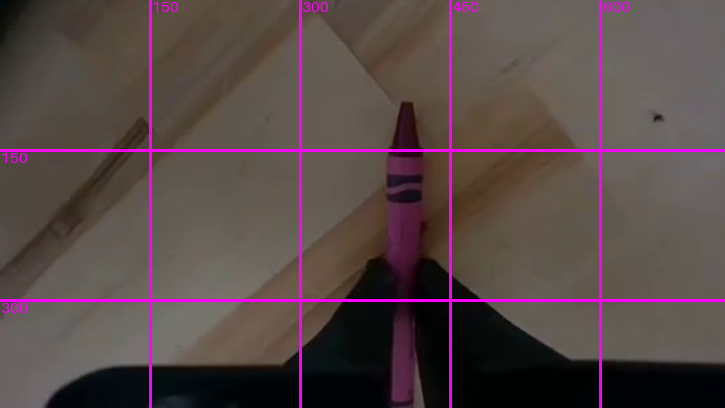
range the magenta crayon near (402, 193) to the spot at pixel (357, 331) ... 34 mm
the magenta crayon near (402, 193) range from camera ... 91 mm
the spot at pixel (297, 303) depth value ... 107 mm
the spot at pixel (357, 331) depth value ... 68 mm
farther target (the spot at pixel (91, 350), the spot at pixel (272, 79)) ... the spot at pixel (91, 350)
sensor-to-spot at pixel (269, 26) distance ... 90 mm
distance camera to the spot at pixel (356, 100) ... 91 mm
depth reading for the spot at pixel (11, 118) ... 105 mm
